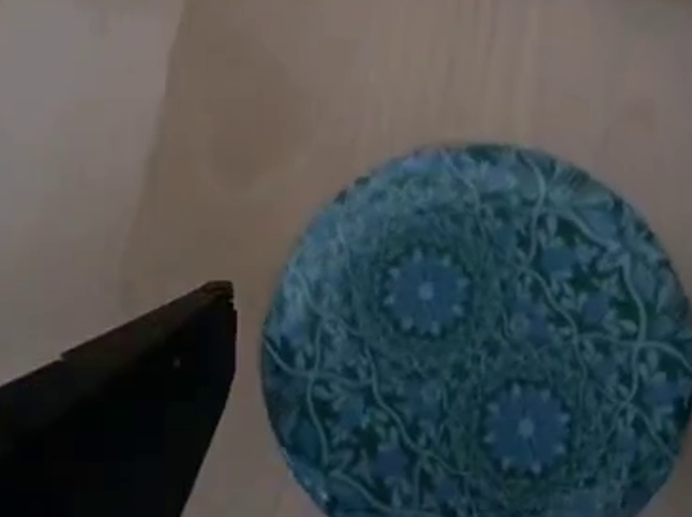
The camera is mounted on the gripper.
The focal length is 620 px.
<question>From the wrist camera view, how far is the small round bowl at (476, 338) from the fingertips? Measure in centimeters.</question>
<answer>The fingertips are 1.7 cm from the small round bowl at (476, 338).</answer>
